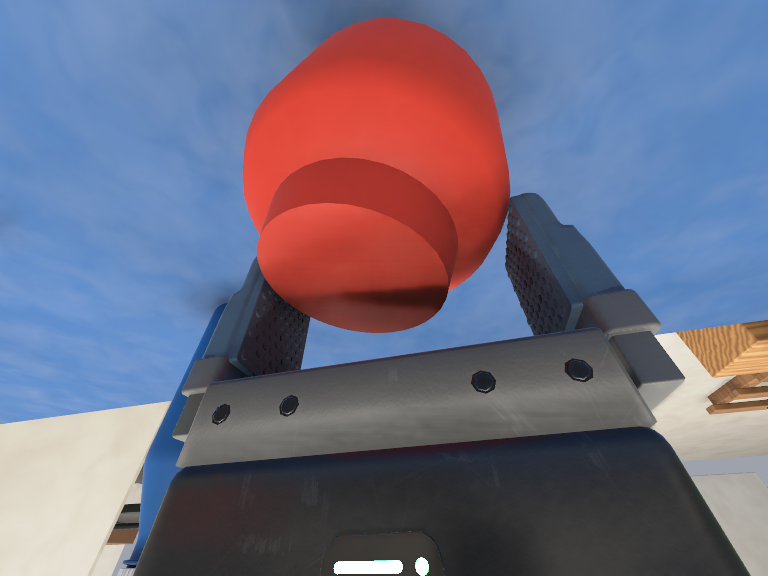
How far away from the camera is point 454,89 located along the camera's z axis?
87mm

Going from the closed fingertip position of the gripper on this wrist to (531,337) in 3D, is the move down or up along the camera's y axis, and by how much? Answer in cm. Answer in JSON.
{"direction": "down", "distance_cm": 2.3}

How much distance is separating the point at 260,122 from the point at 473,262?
91 mm

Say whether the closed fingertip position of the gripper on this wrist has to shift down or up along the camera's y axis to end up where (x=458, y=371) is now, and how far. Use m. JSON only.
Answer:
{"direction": "down", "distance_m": 0.030}

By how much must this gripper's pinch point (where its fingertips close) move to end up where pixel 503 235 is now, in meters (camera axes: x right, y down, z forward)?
(0.097, -0.032, 0.121)

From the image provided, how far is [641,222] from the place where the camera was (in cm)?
24.4

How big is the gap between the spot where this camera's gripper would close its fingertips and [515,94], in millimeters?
133

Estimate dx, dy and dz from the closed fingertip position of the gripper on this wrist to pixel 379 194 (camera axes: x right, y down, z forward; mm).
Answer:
(-6, -13, -50)

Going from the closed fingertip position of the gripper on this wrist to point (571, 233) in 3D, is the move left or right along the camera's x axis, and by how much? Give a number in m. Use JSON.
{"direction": "right", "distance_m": 0.051}

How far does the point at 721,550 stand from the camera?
3.8 cm

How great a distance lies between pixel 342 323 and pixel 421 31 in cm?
11.4

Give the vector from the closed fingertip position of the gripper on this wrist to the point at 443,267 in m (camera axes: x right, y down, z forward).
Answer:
(0.013, 0.007, -0.041)

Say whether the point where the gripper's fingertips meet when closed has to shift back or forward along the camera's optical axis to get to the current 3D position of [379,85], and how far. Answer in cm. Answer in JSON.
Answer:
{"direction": "back", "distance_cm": 4.9}

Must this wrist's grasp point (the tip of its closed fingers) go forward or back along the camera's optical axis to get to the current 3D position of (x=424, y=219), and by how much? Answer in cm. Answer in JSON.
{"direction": "back", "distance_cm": 4.6}

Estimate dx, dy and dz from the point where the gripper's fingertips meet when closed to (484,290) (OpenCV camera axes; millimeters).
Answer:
(99, 15, 173)

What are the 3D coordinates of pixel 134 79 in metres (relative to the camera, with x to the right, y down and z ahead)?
(-0.141, -0.118, 0.167)

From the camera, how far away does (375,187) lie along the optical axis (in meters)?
0.081

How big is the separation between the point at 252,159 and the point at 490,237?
0.089m

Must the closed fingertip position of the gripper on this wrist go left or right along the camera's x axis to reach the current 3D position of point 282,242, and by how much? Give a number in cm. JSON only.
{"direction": "left", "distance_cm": 3.6}

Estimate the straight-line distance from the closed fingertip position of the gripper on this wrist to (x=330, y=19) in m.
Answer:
0.129
